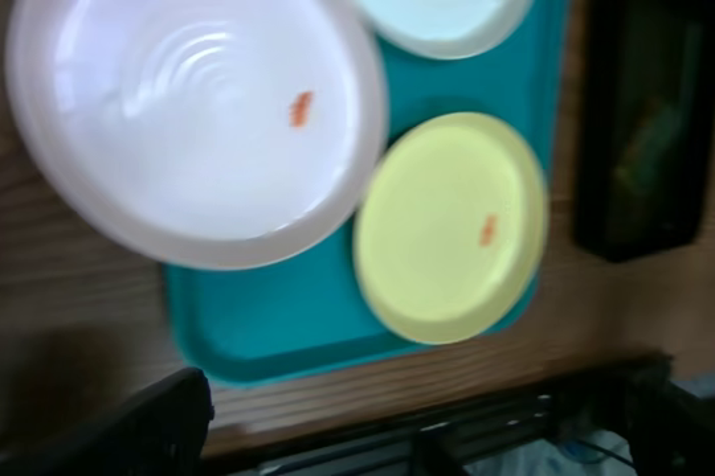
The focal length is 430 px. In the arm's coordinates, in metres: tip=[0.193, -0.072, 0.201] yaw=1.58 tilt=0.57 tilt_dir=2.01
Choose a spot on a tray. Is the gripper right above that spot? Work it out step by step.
Tray: at (276, 323)
Going straight down, the gripper lands at: (249, 227)
Offset right in the image: about 0.013 m
Offset up in the image: about -0.071 m
Image right, in the arm's axes = (cos(yaw), sin(yaw)) = (cos(1.58), sin(1.58)) = (-0.009, 1.000)
Image up, in the arm's axes = (-sin(yaw), cos(yaw)) = (-1.000, -0.009)
Move = offset right * image right + offset up * image up = 0.013 * (-0.009, 1.000) + (-0.071) * (-1.000, -0.009) = (0.071, 0.014) m
New position = tip + move = (0.193, -0.072) + (0.071, 0.014) = (0.264, -0.058) m
Length of the move = sqrt(0.071^2 + 0.014^2) = 0.072 m
Lined up (within 0.02 m)? 0.072 >= 0.02, so no
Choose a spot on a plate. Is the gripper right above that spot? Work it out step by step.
Plate: at (452, 217)
Going straight down, the gripper lands at: (249, 227)
Offset right in the image: about 0.161 m
Offset up in the image: about -0.009 m (measured parallel to the ground, though from here the point appears above the landing spot)
Image right, in the arm's axes = (cos(yaw), sin(yaw)) = (cos(1.58), sin(1.58)) = (-0.009, 1.000)
Image up, in the arm's axes = (-sin(yaw), cos(yaw)) = (-1.000, -0.009)
Move = offset right * image right + offset up * image up = 0.161 * (-0.009, 1.000) + (-0.009) * (-1.000, -0.009) = (0.008, 0.161) m
New position = tip + move = (0.193, -0.072) + (0.008, 0.161) = (0.201, 0.089) m
Length of the move = sqrt(0.008^2 + 0.161^2) = 0.161 m
Lined up (within 0.02 m)? 0.161 >= 0.02, so no
